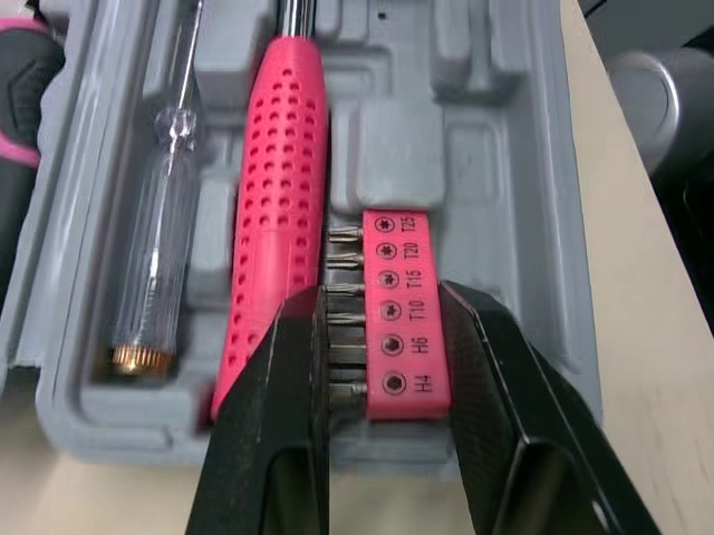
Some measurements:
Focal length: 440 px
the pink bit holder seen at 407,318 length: 4.7 centimeters
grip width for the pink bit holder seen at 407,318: 1.6 centimeters
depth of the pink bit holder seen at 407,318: 9.1 centimeters
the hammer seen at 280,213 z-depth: 10.1 centimeters
